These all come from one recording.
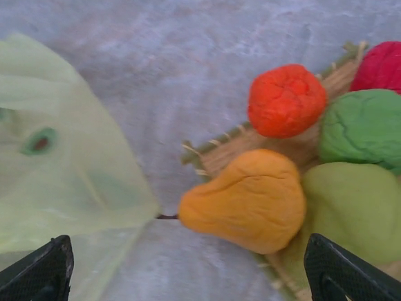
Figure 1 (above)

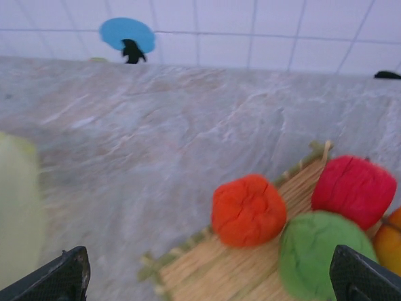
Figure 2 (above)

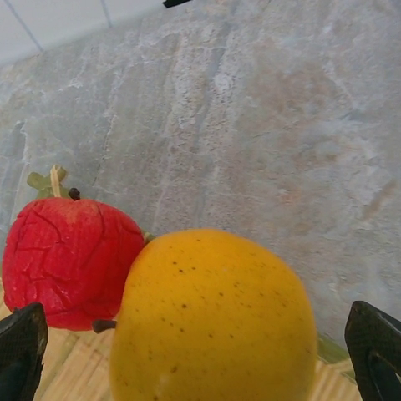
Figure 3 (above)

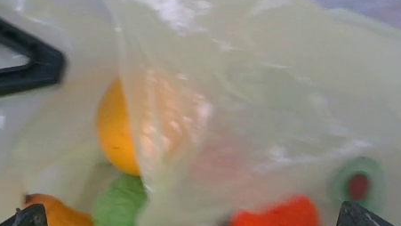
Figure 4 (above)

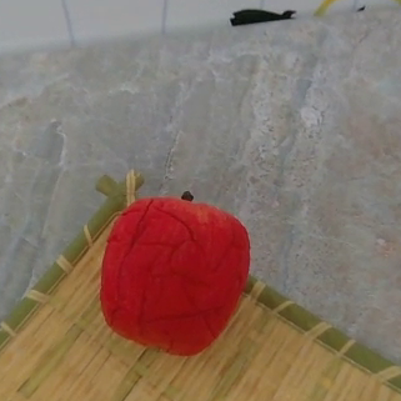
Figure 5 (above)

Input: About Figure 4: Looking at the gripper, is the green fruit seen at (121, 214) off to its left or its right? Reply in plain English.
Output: Left, no doubt.
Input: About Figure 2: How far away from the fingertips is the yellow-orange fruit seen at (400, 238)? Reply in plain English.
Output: Around 16.4 centimeters, I'd say.
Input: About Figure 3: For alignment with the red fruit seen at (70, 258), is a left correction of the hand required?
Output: yes
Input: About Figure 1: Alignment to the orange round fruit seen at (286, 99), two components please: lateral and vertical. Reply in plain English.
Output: Roughly 7.6 centimeters right and 1.7 centimeters up.
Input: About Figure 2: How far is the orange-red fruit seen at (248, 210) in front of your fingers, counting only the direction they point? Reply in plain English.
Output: Roughly 9.9 centimeters.
